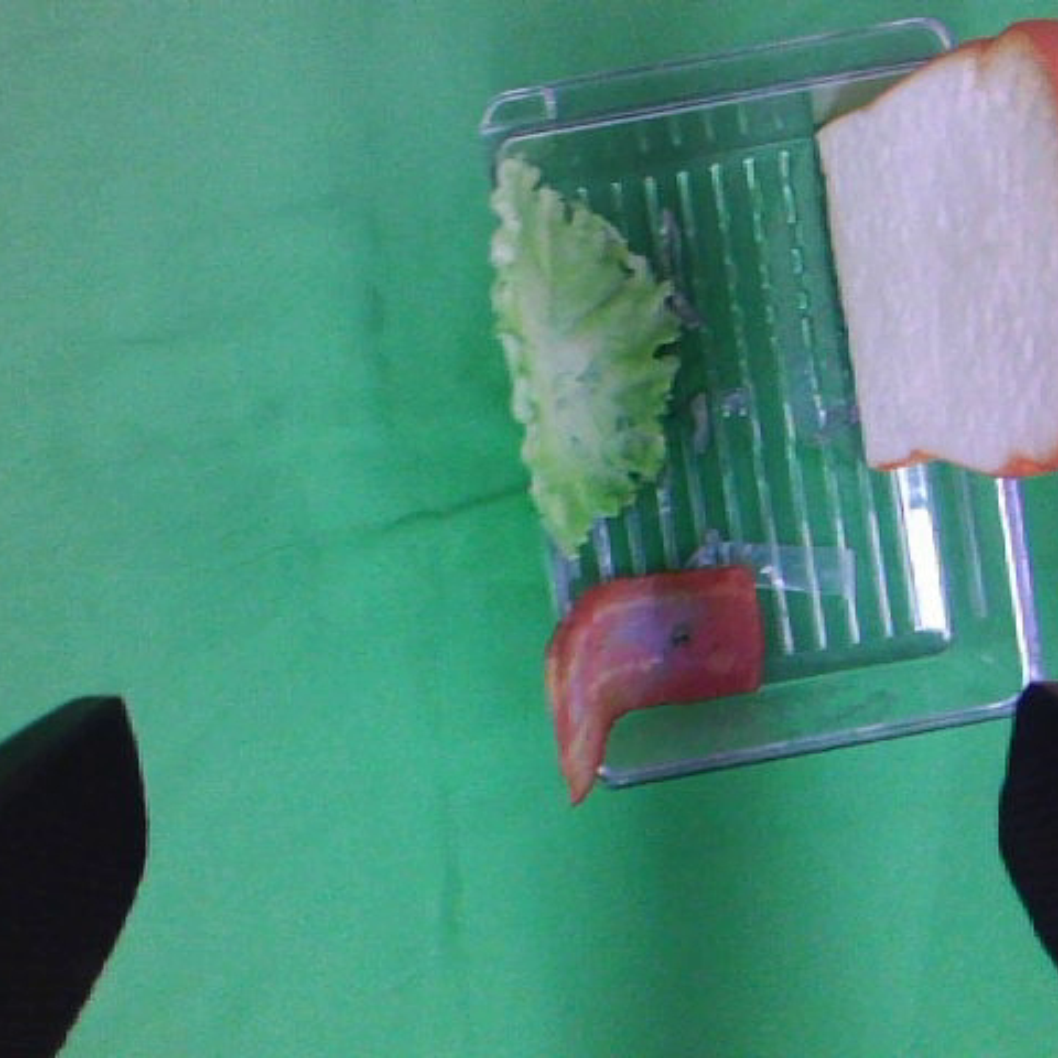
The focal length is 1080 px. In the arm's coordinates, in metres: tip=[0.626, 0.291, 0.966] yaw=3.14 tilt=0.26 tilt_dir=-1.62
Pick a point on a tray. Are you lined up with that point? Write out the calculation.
Tray: at (891, 574)
Spot straight below the gripper: (550, 533)
Gap right in the image: about 0.113 m
Gap up in the image: about -0.020 m
Image right, in the arm's axes = (cos(yaw), sin(yaw)) = (cos(3.14), sin(3.14)) = (-1.000, 0.002)
Image up, in the arm's axes = (-sin(yaw), cos(yaw)) = (-0.002, -1.000)
Move = gap right * image right + gap up * image up = 0.113 * (-1.000, 0.002) + (-0.020) * (-0.002, -1.000) = (-0.113, 0.020) m
Target = tip + move = (0.626, 0.291) + (-0.113, 0.020) = (0.513, 0.311) m
Distance to move = sqrt((-0.113)^2 + 0.020^2) = 0.115 m
Lined up (within 0.02 m)? 0.115 >= 0.02, so no
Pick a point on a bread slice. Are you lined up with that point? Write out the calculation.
Bread slice: at (995, 188)
Spot straight below the gripper: (550, 533)
Gap right in the image: about 0.097 m
Gap up in the image: about 0.085 m
Image right, in the arm's axes = (cos(yaw), sin(yaw)) = (cos(3.14), sin(3.14)) = (-1.000, 0.002)
Image up, in the arm's axes = (-sin(yaw), cos(yaw)) = (-0.002, -1.000)
Move = gap right * image right + gap up * image up = 0.097 * (-1.000, 0.002) + 0.085 * (-0.002, -1.000) = (-0.097, -0.085) m
Target = tip + move = (0.626, 0.291) + (-0.097, -0.085) = (0.529, 0.206) m
Distance to move = sqrt((-0.097)^2 + (-0.085)^2) = 0.129 m
Lined up (within 0.02 m)? 0.129 >= 0.02, so no
